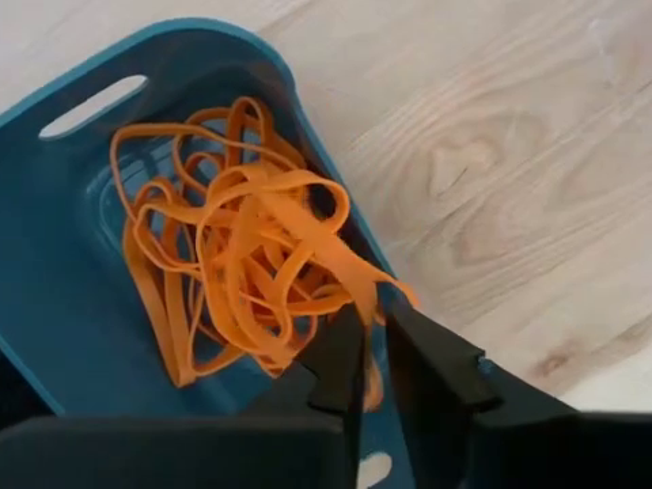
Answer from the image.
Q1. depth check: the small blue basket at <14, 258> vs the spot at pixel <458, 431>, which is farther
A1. the small blue basket at <14, 258>

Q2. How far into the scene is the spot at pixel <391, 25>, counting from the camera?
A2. 16.1 centimetres

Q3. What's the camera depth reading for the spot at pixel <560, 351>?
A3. 19.8 centimetres

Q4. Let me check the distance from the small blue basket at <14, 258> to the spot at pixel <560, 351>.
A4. 21.5 centimetres

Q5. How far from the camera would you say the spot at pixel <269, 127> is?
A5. 15.2 centimetres

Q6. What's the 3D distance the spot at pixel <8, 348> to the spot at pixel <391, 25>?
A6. 16.0 centimetres

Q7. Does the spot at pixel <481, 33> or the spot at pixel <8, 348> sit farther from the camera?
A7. the spot at pixel <481, 33>

